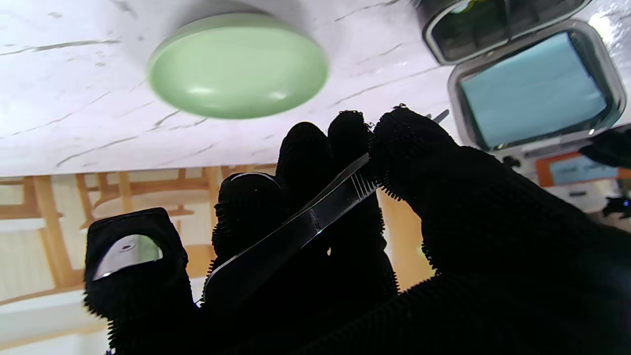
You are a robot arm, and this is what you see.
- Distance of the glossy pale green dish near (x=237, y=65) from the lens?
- 158 mm
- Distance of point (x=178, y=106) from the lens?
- 170 mm
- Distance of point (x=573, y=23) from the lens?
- 143 mm
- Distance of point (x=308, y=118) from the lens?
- 266 mm
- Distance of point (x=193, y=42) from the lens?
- 132 mm
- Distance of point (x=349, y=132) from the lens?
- 107 mm
